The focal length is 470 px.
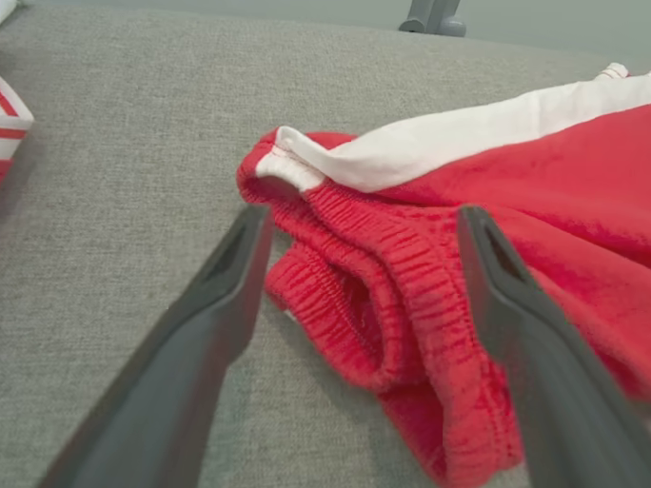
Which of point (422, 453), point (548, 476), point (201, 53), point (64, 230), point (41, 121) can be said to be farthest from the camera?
point (201, 53)

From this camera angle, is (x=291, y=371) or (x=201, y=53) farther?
(x=201, y=53)

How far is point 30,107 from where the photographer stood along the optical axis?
0.661ft

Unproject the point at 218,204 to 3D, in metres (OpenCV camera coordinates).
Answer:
(-0.042, -0.016, 0.183)

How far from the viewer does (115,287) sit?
0.159 m

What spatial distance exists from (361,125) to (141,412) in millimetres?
182

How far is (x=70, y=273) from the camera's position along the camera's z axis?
159mm

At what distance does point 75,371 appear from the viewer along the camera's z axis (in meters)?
0.143

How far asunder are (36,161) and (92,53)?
79 millimetres

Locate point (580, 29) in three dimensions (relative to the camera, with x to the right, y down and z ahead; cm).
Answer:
(39.1, -32.8, 65.7)

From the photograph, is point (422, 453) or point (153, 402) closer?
point (153, 402)

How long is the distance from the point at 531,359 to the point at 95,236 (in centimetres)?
14.9

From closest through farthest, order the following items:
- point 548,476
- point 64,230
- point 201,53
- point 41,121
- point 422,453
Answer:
1. point 548,476
2. point 422,453
3. point 64,230
4. point 41,121
5. point 201,53

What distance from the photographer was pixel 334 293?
148 mm

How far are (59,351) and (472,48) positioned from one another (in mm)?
278

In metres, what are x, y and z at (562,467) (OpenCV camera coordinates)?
(0.033, 0.031, 0.064)

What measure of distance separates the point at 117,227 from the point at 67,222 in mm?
17

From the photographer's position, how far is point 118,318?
0.502ft

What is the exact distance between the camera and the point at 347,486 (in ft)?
0.449

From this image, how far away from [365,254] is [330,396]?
0.046m

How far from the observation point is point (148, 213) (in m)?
0.177

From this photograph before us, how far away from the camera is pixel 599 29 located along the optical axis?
659mm

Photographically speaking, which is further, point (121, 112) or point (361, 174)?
point (121, 112)
